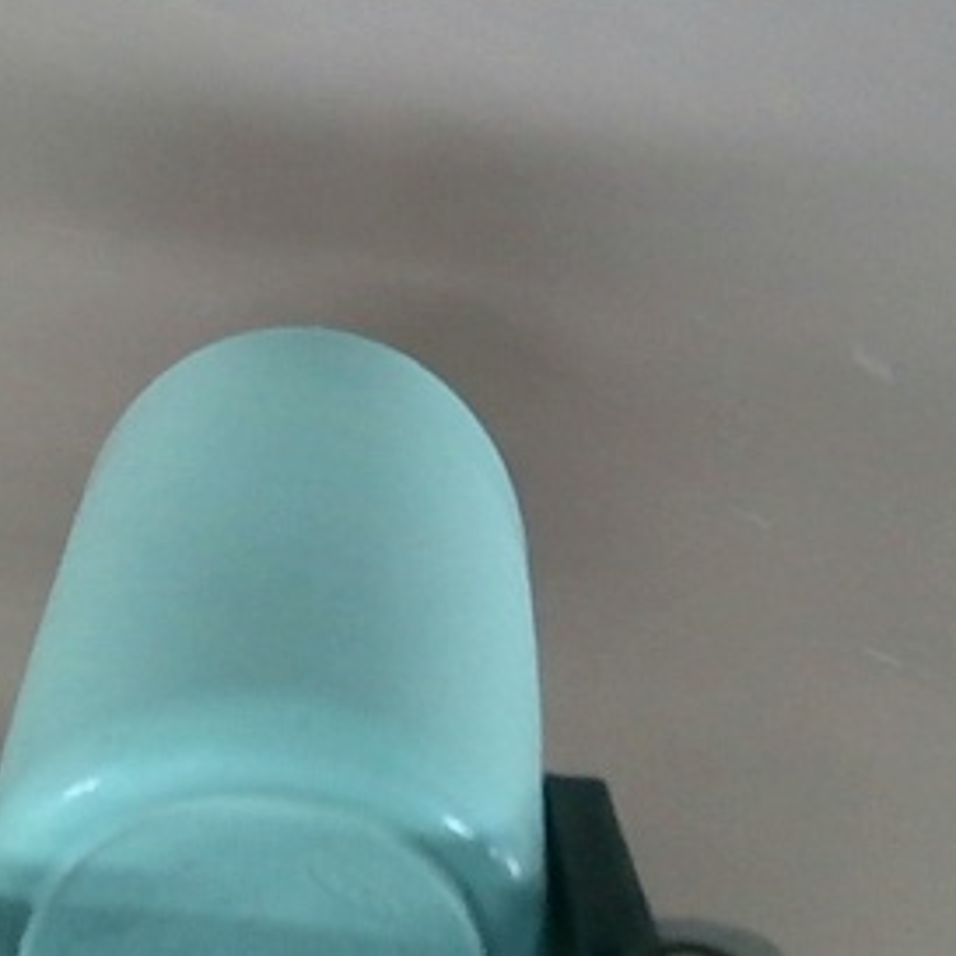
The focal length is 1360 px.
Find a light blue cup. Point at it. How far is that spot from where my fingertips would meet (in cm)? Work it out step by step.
Where the fingertips would meet: pixel (283, 841), depth ≈ 16.4 cm
Light blue cup: pixel (260, 870), depth ≈ 12.6 cm
Ahead = object depth − fingertip depth = 12.6 − 16.4 = -3.8 cm
Right of the fingertips ≈ 0.0 cm
Down from the fingertips ≈ -1.1 cm
Distance = √(ahead² + right² + down²) = √((-3.8)² + 0.0² + (-1.1)²) = 4.0 cm
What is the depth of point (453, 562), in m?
0.164
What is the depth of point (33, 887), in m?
0.127
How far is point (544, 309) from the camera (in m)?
0.329
